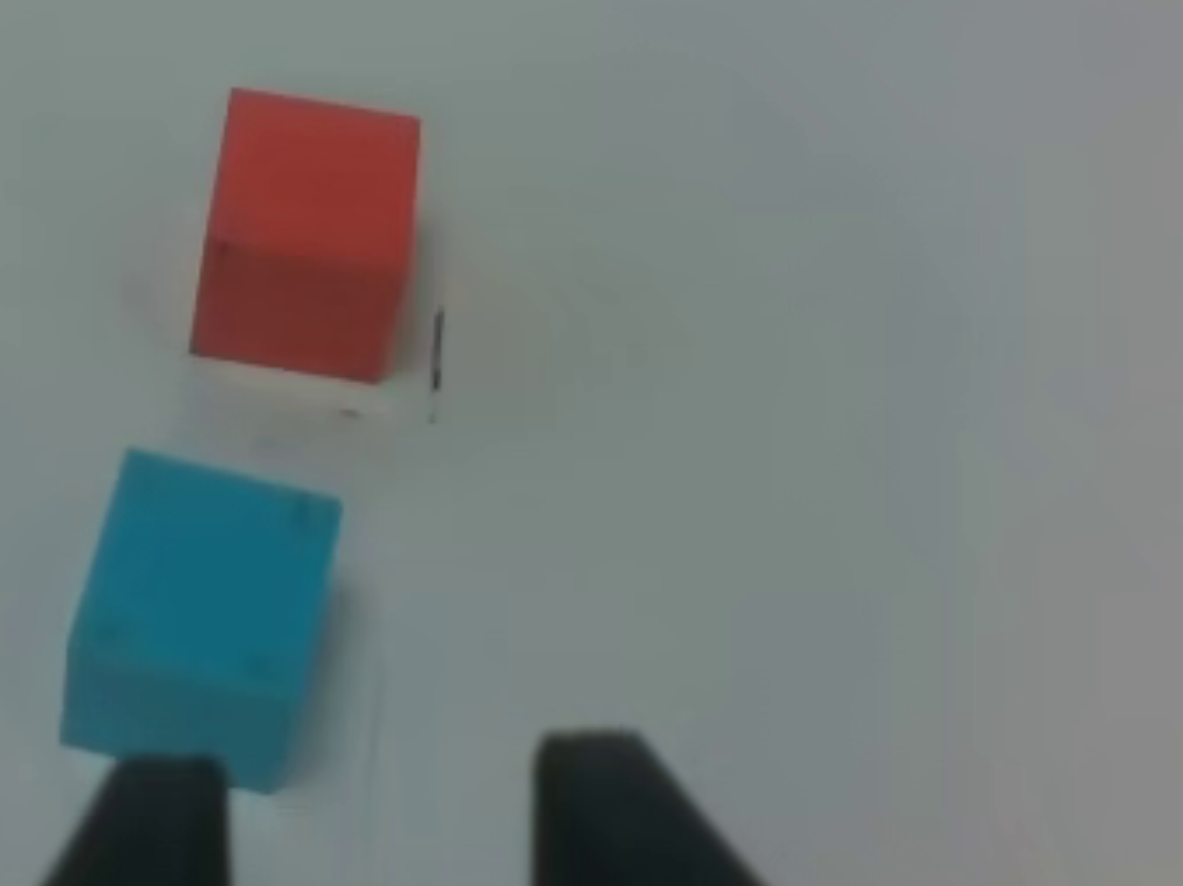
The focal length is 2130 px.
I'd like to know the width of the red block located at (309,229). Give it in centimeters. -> I'd say 4.0 cm.
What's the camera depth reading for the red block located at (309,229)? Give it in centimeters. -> About 40.7 cm.
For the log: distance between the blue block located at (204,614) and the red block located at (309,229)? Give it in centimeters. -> Roughly 8.4 cm.
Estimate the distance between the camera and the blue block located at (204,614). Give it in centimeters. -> Maybe 35.9 cm.
